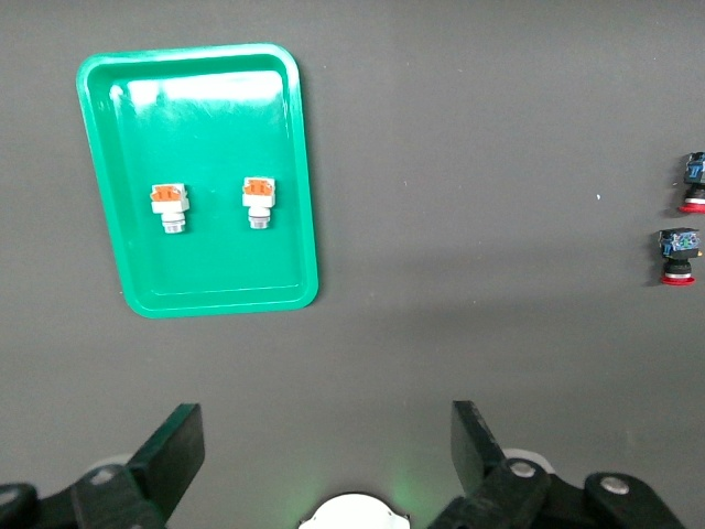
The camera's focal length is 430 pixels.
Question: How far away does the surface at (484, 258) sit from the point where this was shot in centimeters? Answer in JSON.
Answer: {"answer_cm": 59.4}

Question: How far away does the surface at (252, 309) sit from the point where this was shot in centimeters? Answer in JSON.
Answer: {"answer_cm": 58.3}

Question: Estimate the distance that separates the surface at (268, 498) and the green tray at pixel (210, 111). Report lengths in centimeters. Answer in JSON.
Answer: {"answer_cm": 60.6}

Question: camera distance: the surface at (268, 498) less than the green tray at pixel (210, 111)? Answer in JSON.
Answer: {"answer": false}

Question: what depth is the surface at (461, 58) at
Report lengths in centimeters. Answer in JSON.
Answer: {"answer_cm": 52.1}

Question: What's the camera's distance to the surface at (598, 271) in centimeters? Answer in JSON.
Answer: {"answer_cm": 60.2}

